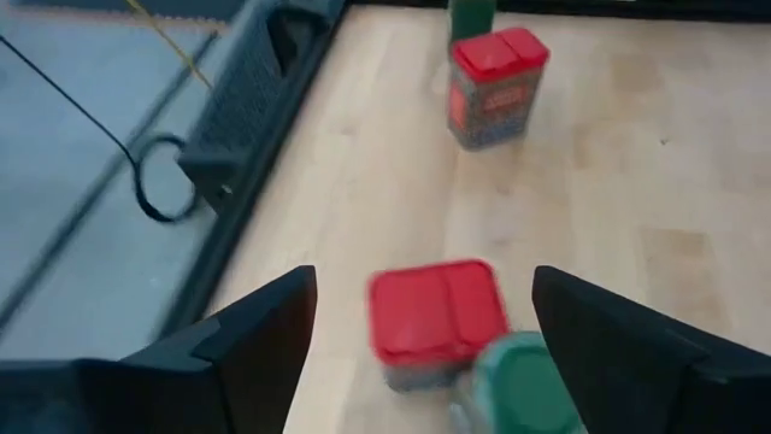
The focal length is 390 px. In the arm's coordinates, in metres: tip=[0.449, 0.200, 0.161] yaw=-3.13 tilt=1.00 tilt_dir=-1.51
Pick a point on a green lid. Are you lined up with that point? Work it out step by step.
Green lid: at (521, 392)
Going straight down, the gripper lands at: (424, 409)
Error right in the picture ≈ 0.034 m
Error up in the picture ≈ -0.015 m, after correcting for the viewing angle (in raw pixels, the point is above the landing spot)
Picture right, in the arm's axes = (cos(yaw), sin(yaw)) = (cos(-3.13), sin(-3.13)) = (-1.000, -0.012)
Picture up, in the arm's axes = (-sin(yaw), cos(yaw)) = (0.012, -1.000)
Move = error right * picture right + error up * picture up = 0.034 * (-1.000, -0.012) + (-0.015) * (0.012, -1.000) = (-0.034, 0.015) m
Target = tip + move = (0.449, 0.200) + (-0.034, 0.015) = (0.415, 0.215) m
Length of the move = sqrt((-0.034)^2 + 0.015^2) = 0.037 m
Lined up (within 0.02 m)? 0.037 >= 0.02, so no
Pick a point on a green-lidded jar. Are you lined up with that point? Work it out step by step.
Green-lidded jar: at (464, 22)
Going straight down, the gripper lands at: (424, 409)
Error right in the picture ≈ 0.057 m
Error up in the picture ≈ 0.330 m
Picture right, in the arm's axes = (cos(yaw), sin(yaw)) = (cos(-3.13), sin(-3.13)) = (-1.000, -0.012)
Picture up, in the arm's axes = (-sin(yaw), cos(yaw)) = (0.012, -1.000)
Move = error right * picture right + error up * picture up = 0.057 * (-1.000, -0.012) + 0.330 * (0.012, -1.000) = (-0.053, -0.331) m
Target = tip + move = (0.449, 0.200) + (-0.053, -0.331) = (0.396, -0.131) m
Length of the move = sqrt((-0.053)^2 + (-0.331)^2) = 0.335 m
Lined up (within 0.02 m)? 0.335 >= 0.02, so no
